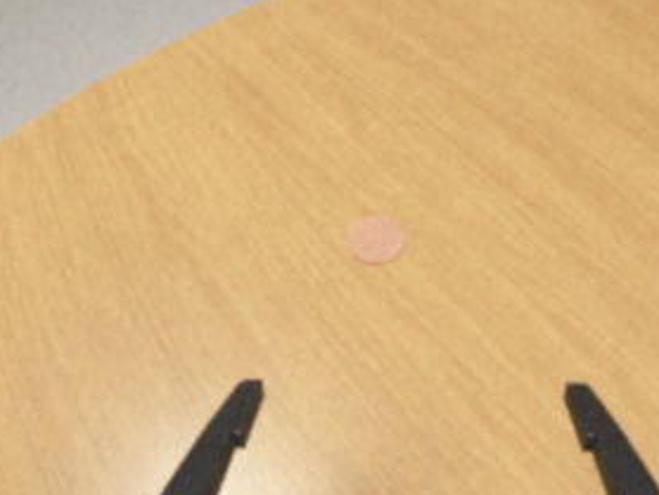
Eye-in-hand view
The coin at (375, 240) is at a depth of 23.4 cm.
The estimated depth of pixel (195, 193) from the camera is 26.4 cm.
For pixel (565, 200) versus pixel (280, 119), the deeper object is pixel (280, 119).
As for pixel (117, 292) and pixel (487, 491), the farther away is pixel (117, 292).
The distance from the camera to pixel (91, 138) comes out to 29.9 cm.
Pixel (91, 138) and the coin at (375, 240) are 17.6 cm apart.
The z-distance from the camera to pixel (53, 453) is 19.7 cm.
A straight line from pixel (487, 491) to pixel (117, 292) would be 16.9 cm long.
